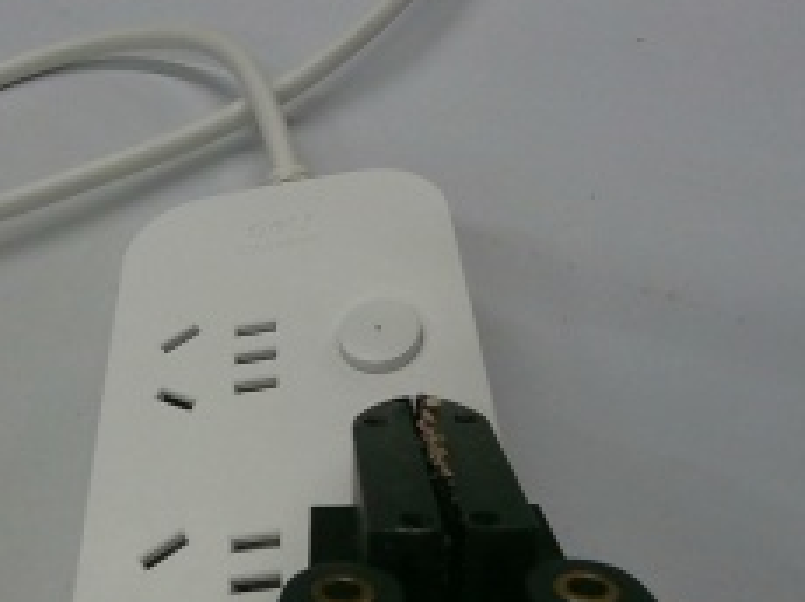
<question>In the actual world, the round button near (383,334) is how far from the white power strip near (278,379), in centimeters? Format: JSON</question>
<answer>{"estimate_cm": 2.0}</answer>
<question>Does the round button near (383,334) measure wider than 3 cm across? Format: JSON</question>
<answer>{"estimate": false}</answer>
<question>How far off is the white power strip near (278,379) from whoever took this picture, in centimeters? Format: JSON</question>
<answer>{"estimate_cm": 13.1}</answer>
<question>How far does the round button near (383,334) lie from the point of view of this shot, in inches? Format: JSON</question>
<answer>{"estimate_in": 5.1}</answer>
